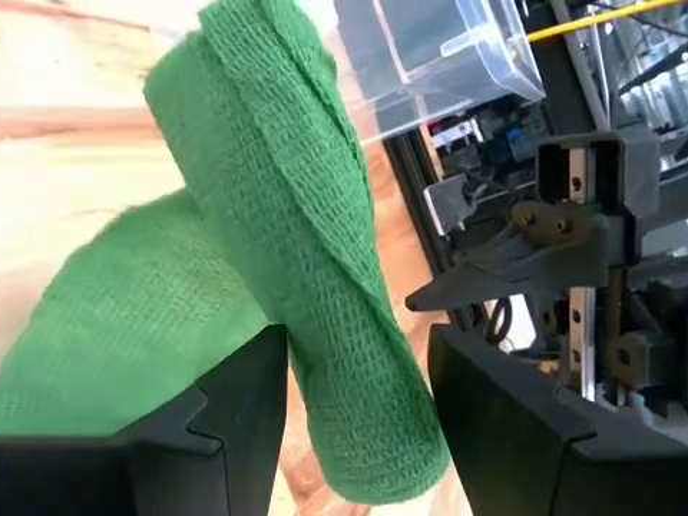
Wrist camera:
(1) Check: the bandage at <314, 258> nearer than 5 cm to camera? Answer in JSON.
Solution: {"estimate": false}
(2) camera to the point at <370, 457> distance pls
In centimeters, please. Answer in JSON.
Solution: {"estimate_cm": 9.8}
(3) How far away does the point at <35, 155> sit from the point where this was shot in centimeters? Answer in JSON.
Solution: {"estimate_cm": 16.2}
